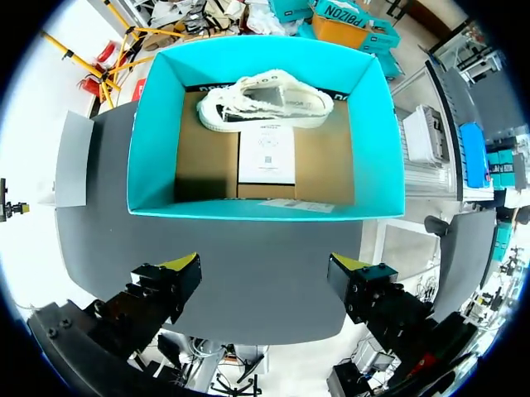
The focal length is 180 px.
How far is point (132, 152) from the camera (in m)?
0.19
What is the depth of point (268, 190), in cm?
34.9
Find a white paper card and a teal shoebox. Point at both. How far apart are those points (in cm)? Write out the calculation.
White paper card: at (267, 153), depth ≈ 34.8 cm
Teal shoebox: at (148, 141), depth ≈ 22.9 cm
Difference in the image plane ≈ 19.3 cm
Depth difference = 34.8 - 22.9 = 11.9 cm
Straight-line distance = √(difference in the image plane² + depth difference²) = √(19.3² + 11.9²) = 22.7 cm
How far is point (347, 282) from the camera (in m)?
0.08
